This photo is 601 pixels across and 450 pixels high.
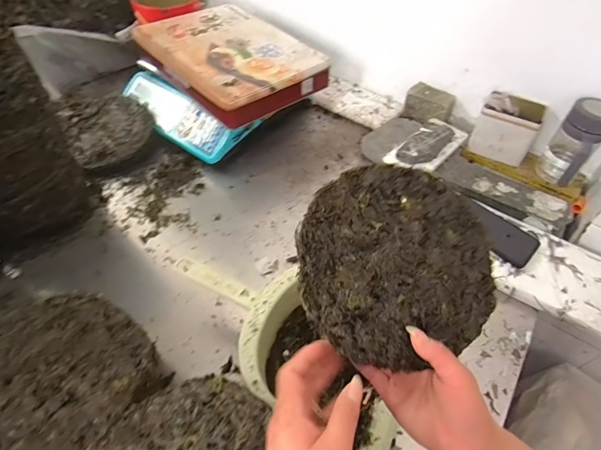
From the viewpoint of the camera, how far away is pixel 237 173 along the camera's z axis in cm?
78.8

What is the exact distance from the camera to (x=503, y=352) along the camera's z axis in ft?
1.712

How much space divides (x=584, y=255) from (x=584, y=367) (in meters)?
0.401

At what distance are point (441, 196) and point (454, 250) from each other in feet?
0.188

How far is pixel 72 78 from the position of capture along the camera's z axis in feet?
3.358

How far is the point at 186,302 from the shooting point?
59.4 cm

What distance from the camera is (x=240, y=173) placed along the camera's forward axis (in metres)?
0.791

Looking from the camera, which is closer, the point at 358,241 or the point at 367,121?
the point at 358,241

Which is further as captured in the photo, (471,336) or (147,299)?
(147,299)

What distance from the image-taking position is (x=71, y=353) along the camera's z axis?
0.430 m

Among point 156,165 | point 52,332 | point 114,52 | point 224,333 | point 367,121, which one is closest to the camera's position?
point 52,332

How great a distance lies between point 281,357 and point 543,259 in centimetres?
47.9

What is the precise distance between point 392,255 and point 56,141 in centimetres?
56.8

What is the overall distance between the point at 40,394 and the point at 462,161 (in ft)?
2.552

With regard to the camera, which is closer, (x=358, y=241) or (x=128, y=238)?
(x=358, y=241)

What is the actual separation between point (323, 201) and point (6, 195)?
0.523 m

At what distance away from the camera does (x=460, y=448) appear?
0.289 metres

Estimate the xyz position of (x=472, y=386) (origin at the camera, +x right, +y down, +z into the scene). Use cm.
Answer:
(14.7, 13.7, 29.3)

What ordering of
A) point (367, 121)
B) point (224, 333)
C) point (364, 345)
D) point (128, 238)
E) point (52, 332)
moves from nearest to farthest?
point (364, 345), point (52, 332), point (224, 333), point (128, 238), point (367, 121)

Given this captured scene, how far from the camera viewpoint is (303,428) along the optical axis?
10.19 inches

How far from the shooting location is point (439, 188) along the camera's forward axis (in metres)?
0.363

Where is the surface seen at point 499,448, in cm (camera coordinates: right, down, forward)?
(16.5, 18.4, 28.5)

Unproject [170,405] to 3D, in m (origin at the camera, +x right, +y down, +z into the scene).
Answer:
(-0.128, 0.180, 0.374)
